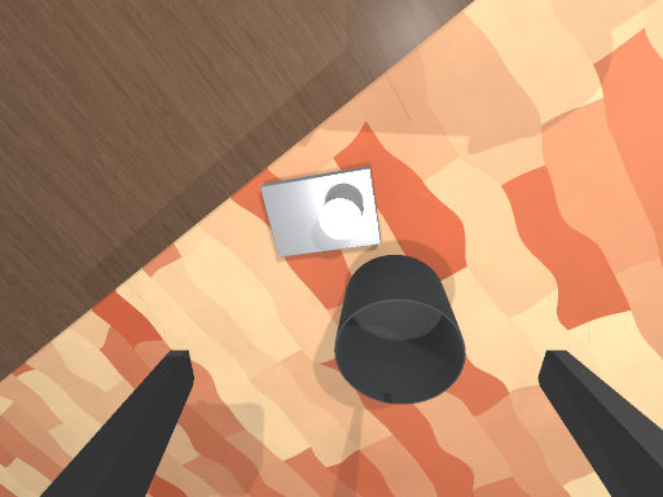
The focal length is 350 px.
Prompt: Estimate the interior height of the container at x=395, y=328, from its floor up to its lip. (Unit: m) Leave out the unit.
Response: 0.067

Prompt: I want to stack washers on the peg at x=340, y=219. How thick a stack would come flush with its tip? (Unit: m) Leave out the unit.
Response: 0.027

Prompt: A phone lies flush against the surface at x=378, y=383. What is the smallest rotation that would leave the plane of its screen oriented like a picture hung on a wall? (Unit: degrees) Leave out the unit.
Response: 1

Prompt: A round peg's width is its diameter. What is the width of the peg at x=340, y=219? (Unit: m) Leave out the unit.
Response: 0.029

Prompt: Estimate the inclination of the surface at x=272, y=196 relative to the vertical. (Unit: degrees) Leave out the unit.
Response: 90

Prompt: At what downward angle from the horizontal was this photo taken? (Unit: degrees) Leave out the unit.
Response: 66

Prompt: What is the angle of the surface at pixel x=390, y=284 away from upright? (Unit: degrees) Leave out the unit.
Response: 1

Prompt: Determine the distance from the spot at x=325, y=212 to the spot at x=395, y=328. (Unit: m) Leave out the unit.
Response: 0.129

